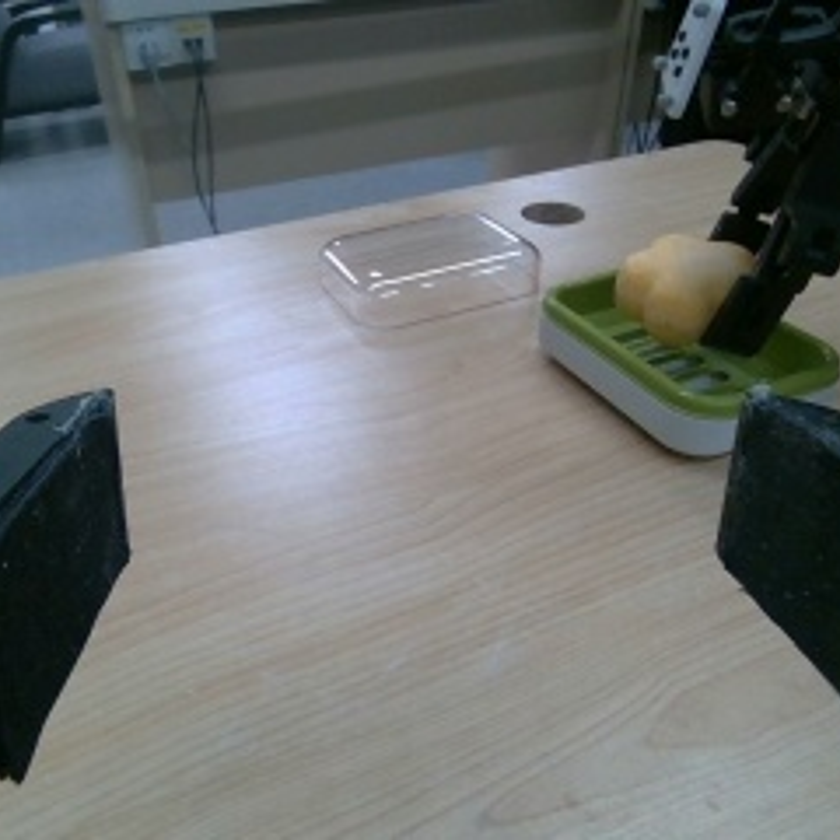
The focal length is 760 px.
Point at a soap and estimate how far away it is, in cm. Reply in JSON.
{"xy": [677, 281], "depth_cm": 34.5}
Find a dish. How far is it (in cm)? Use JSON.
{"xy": [813, 369], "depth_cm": 34.4}
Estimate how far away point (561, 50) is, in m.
1.60
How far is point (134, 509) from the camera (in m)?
0.34
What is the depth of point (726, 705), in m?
0.25
